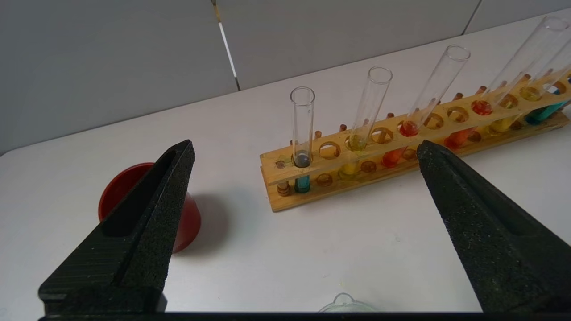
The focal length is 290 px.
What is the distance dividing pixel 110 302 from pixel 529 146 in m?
0.501

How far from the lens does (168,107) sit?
0.466m

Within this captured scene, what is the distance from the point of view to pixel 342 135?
30.7 cm

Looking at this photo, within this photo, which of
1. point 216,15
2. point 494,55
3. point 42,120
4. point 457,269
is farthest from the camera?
point 494,55

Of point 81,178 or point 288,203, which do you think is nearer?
point 288,203

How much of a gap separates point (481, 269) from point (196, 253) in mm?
320

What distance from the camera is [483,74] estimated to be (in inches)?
17.92

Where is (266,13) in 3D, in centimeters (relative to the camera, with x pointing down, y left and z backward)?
(-18.9, 2.1, -37.4)

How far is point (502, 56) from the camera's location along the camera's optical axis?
47.2cm

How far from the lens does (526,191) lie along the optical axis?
35.6 centimetres

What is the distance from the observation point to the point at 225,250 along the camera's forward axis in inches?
13.64

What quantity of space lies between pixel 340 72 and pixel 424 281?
1.082 feet

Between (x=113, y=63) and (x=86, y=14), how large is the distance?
0.067 m

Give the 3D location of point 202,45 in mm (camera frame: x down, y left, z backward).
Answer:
(-153, 109, -388)

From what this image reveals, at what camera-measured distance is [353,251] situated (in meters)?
0.334

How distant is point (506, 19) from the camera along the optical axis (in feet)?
1.642

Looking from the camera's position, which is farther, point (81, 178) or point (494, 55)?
point (494, 55)

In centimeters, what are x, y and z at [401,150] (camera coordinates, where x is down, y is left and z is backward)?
(-1.0, -13.6, -32.9)

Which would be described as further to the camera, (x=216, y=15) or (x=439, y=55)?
(x=439, y=55)

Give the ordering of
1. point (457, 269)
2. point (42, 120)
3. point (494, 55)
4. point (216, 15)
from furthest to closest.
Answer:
point (494, 55)
point (42, 120)
point (216, 15)
point (457, 269)

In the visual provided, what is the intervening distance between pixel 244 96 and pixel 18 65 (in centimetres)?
28.6

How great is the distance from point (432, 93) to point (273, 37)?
0.241 metres

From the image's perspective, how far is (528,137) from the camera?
1.302 ft
